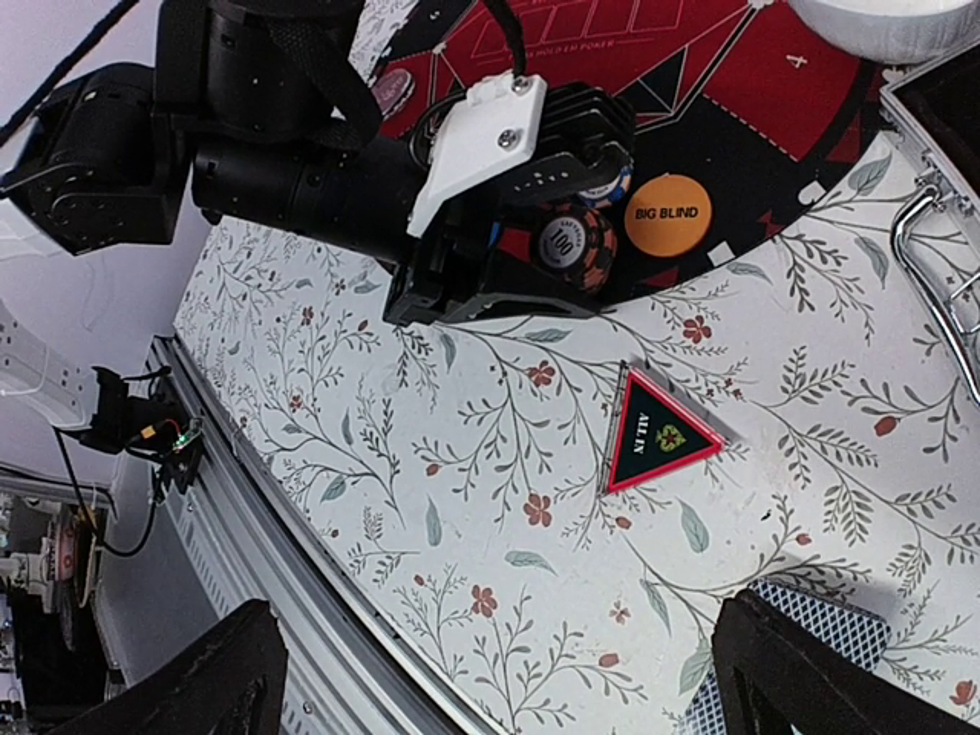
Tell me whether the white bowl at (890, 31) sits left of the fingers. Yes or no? No
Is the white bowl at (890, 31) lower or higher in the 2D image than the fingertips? Higher
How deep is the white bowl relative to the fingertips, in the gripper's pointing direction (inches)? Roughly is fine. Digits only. 5
